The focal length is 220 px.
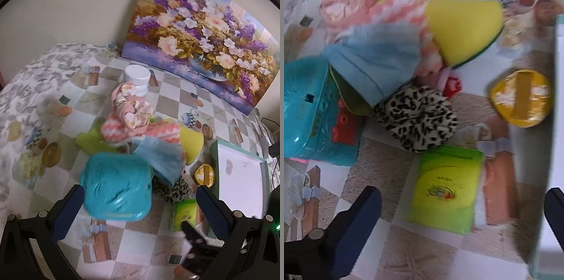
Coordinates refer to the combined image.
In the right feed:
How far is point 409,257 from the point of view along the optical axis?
171mm

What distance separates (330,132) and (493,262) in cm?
16.5

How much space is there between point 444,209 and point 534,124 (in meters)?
0.095

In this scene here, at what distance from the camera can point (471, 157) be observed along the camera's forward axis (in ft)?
0.520

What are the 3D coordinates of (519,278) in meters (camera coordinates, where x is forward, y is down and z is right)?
(0.141, 0.115, 0.072)

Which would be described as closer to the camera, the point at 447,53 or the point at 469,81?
the point at 447,53

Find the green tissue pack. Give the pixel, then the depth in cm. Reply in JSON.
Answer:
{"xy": [443, 189], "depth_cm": 15.6}

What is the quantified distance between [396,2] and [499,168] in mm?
161

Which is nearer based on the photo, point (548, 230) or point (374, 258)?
point (548, 230)

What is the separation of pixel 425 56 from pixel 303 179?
19.1 centimetres

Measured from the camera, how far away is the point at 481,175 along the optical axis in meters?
0.174

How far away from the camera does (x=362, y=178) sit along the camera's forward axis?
0.670 feet

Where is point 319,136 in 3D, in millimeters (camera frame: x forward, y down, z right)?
(149, -1, -78)

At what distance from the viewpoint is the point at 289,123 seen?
13.6 centimetres

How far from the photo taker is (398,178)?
0.638 ft

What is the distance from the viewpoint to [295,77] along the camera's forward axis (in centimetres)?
14.6

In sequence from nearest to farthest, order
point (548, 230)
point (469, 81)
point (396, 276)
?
point (548, 230) < point (396, 276) < point (469, 81)

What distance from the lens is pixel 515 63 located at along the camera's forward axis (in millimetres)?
190
